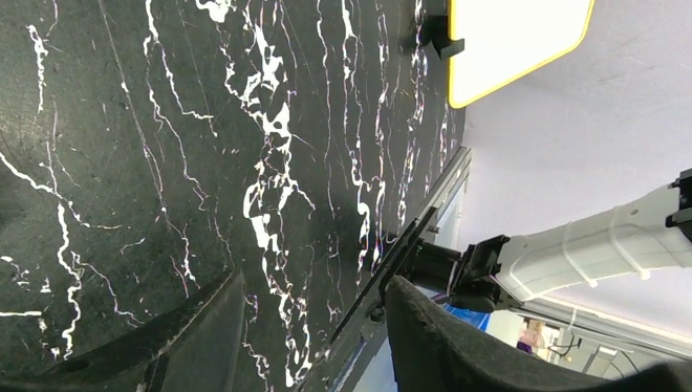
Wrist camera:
how about point (386, 197), is it farther than 63 centimetres from the camera
No
Is point (553, 131) in excess of 150 centimetres from the lens?
No
What depth would a depth sensor at the camera report for point (550, 19), in centimeters?
55.4 centimetres
How far does point (510, 31) lie from the point of view of this shot, in centimeters?
53.1 centimetres
Which is farther from the spot the photo was taken from, point (213, 55) or point (17, 144)?
Point (213, 55)
